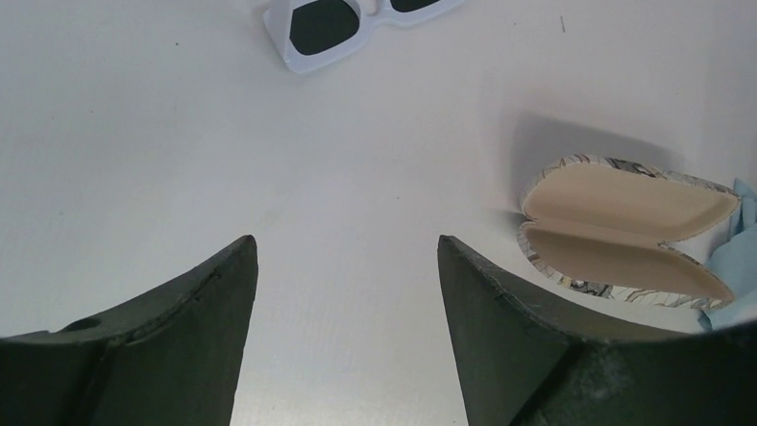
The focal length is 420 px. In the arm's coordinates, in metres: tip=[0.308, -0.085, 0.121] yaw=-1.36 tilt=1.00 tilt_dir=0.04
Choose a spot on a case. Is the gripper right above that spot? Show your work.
Case: at (608, 207)
Going straight down, the gripper lands at: (302, 243)
Offset right in the image ≈ 0.217 m
Offset up in the image ≈ 0.025 m
Image right, in the arm's axes = (cos(yaw), sin(yaw)) = (cos(-1.36), sin(-1.36)) = (0.209, -0.978)
Image up, in the arm's axes = (-sin(yaw), cos(yaw)) = (0.978, 0.209)
Move = offset right × image right + offset up × image up = 0.217 × (0.209, -0.978) + 0.025 × (0.978, 0.209) = (0.070, -0.207) m
Target = tip + move = (0.308, -0.085) + (0.070, -0.207) = (0.378, -0.292) m
Distance to move = √(0.070² + (-0.207)²) = 0.219 m
Lined up (within 0.02 m)? 0.219 ≥ 0.02, so no
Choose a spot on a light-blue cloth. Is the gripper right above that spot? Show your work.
Light-blue cloth: at (732, 262)
Going straight down, the gripper lands at: (302, 243)
Offset right in the image ≈ 0.344 m
Offset up in the image ≈ -0.016 m
Image right, in the arm's axes = (cos(yaw), sin(yaw)) = (cos(-1.36), sin(-1.36)) = (0.209, -0.978)
Image up, in the arm's axes = (-sin(yaw), cos(yaw)) = (0.978, 0.209)
Move = offset right × image right + offset up × image up = 0.344 × (0.209, -0.978) + (-0.016) × (0.978, 0.209) = (0.056, -0.340) m
Target = tip + move = (0.308, -0.085) + (0.056, -0.340) = (0.364, -0.425) m
Distance to move = √(0.056² + (-0.340)²) = 0.345 m
Lined up (within 0.02 m)? 0.345 ≥ 0.02, so no
